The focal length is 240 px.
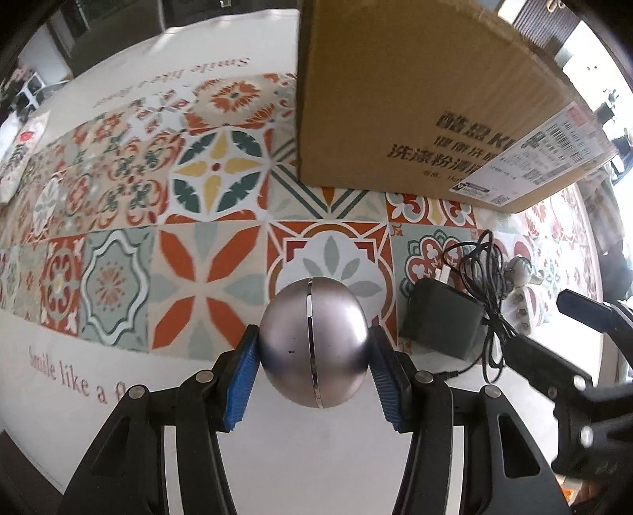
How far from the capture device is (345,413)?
14.4cm

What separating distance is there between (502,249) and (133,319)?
322 mm

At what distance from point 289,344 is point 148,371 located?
0.127m

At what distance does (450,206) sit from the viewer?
0.183 meters

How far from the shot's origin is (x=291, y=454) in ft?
0.440

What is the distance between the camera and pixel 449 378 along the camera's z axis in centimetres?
14.4

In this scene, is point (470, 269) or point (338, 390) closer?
point (338, 390)

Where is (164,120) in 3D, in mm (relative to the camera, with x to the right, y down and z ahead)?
(-157, -156, 184)

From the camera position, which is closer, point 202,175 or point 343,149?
point 343,149

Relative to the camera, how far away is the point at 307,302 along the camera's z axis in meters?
0.101

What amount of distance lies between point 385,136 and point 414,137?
0.053ft

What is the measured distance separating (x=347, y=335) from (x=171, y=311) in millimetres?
125

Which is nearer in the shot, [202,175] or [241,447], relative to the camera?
[241,447]

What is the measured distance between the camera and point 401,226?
6.86 inches

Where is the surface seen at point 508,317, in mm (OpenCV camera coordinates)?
(170, 42, 159)

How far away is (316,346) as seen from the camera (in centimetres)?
9.6

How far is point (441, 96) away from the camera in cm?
7.8
